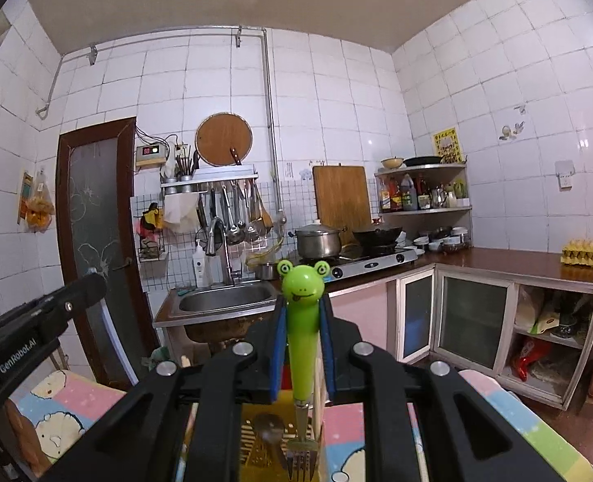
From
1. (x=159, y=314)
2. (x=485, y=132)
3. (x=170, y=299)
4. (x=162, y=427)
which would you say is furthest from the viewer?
(x=485, y=132)

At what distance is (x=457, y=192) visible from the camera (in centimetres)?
160.2

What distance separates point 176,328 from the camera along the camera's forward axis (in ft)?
3.298

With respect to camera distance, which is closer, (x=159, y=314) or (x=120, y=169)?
(x=159, y=314)

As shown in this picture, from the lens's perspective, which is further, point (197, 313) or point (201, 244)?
point (201, 244)

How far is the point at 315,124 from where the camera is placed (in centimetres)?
169.4

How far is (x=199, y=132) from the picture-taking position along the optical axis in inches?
55.09

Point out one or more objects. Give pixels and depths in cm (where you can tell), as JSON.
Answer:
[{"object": "metal tines", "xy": [302, 463]}, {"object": "steel sink", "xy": [228, 298], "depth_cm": 117.3}, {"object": "lidded pot", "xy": [316, 242], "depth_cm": 130.1}, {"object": "gas stove", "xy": [372, 261], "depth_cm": 129.9}, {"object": "pastel cartoon-print cloth", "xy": [67, 404]}, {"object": "yellow perforated utensil caddy", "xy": [255, 441], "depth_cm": 22.3}]

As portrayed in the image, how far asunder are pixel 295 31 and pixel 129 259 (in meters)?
2.172

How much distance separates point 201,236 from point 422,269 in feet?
4.329

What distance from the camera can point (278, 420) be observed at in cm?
22.9

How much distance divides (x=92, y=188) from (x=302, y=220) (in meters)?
1.457

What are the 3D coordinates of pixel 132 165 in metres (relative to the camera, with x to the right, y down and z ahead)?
(-1.028, -0.465, 1.288)

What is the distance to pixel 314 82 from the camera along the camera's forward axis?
5.497ft

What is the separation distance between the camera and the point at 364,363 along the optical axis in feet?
0.234

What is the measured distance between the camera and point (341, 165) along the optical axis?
1.775 metres

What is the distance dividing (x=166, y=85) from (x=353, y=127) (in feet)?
4.733

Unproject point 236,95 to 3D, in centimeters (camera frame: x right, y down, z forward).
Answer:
(-41.3, -99.3, 148.5)
